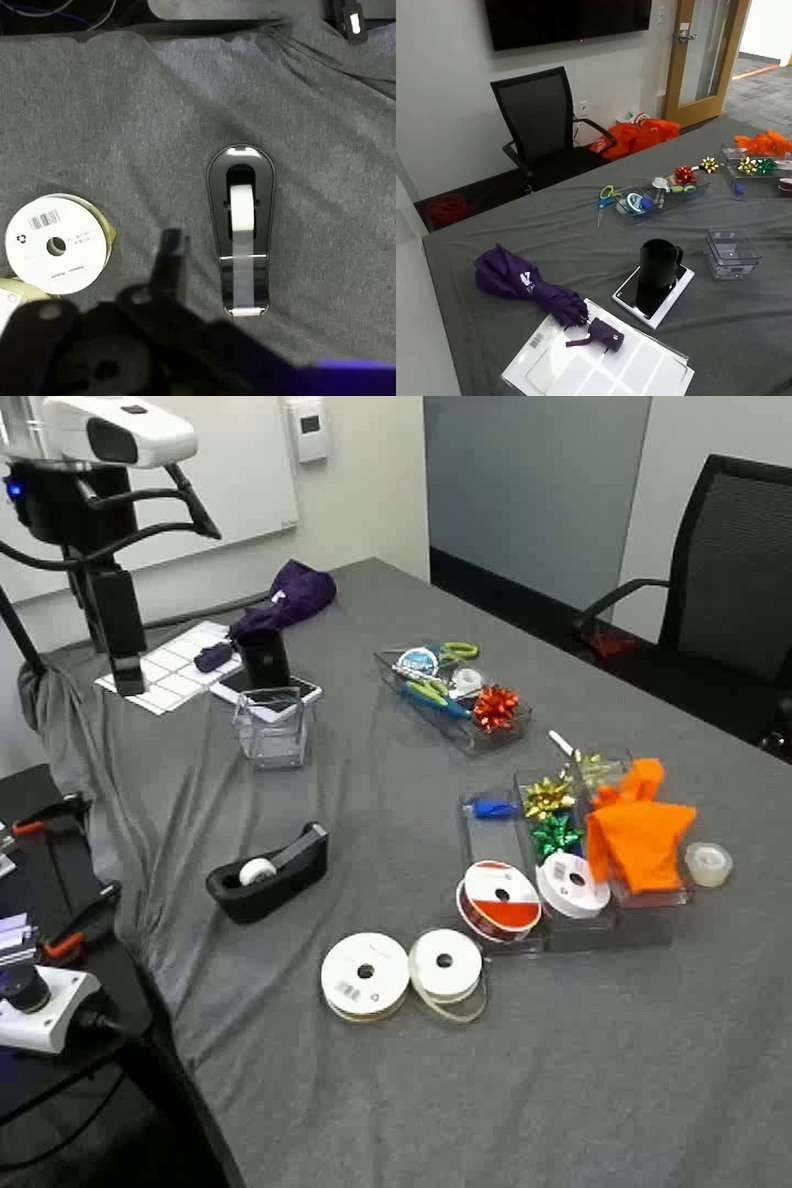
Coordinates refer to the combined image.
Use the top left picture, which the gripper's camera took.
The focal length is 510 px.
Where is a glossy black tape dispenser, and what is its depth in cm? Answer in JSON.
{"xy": [264, 230], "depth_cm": 47.2}
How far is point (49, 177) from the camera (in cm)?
51.2
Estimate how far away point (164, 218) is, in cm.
52.0
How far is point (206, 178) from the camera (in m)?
0.476
